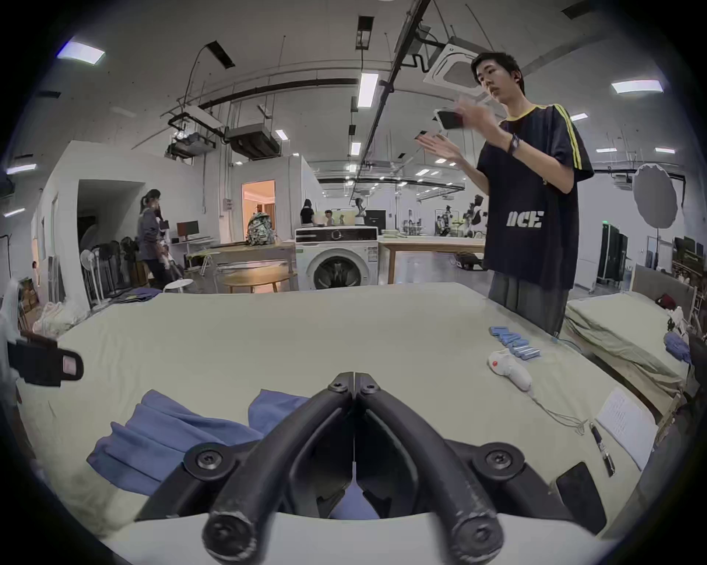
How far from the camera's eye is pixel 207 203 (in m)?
4.862

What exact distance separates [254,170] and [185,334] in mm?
6632

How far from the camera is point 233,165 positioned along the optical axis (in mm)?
5289

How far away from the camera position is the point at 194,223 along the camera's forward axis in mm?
4426

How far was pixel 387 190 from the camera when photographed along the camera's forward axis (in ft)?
25.070

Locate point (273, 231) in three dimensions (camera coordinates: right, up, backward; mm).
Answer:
(-679, 437, -1663)

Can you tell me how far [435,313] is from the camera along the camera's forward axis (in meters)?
0.698

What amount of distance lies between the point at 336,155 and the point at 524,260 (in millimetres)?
8542

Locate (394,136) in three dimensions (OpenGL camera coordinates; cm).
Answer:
(168.8, 599.9, -712.3)

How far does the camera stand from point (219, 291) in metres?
1.751

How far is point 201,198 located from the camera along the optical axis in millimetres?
4818

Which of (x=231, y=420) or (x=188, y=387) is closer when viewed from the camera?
(x=231, y=420)

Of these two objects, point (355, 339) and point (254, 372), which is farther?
point (355, 339)

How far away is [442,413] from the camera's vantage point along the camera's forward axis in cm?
30.1

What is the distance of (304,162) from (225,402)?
7.127 meters

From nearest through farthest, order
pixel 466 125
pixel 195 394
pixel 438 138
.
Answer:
pixel 195 394 → pixel 466 125 → pixel 438 138

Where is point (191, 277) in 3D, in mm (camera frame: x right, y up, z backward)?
(-3581, 113, -3746)

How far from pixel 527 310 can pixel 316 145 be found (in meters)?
8.721

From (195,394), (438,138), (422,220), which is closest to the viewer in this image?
(195,394)

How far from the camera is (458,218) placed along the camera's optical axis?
601.3cm

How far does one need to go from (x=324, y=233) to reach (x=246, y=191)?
20.589ft

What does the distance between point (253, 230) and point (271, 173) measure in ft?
16.983

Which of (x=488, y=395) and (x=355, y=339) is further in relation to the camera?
(x=355, y=339)
